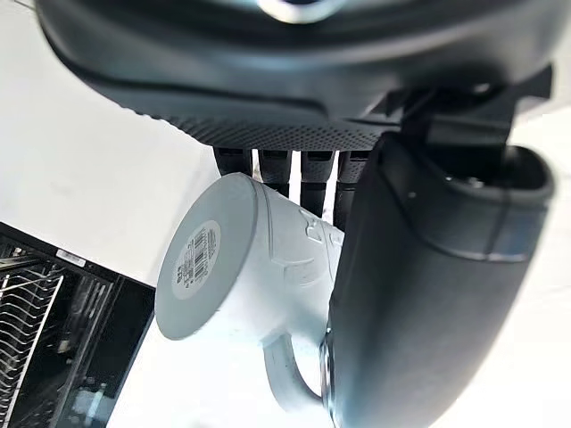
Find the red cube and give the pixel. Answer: can't see any red cube
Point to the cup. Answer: <240, 273>
